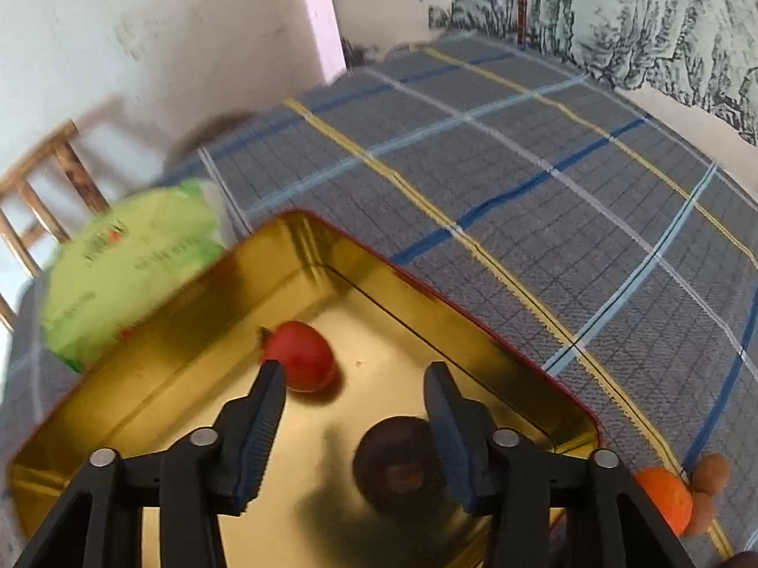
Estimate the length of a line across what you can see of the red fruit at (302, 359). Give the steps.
Real size ≈ 3.5 cm
Opposite edges: (274, 331), (328, 385)
Size in the image = √((328 − 274)² + (385 − 331)²) = 76 px
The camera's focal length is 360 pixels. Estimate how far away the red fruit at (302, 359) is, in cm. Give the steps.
Distance = focal length × real size / size in the image = 360 × 3.5 / 76 = 16.6 cm
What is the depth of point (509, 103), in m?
0.306
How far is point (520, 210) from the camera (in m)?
0.218
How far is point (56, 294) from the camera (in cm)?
15.7
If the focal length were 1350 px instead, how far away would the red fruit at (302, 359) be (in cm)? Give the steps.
Distance = focal length × real size / size in the image = 1350 × 3.5 / 76 = 62.2 cm
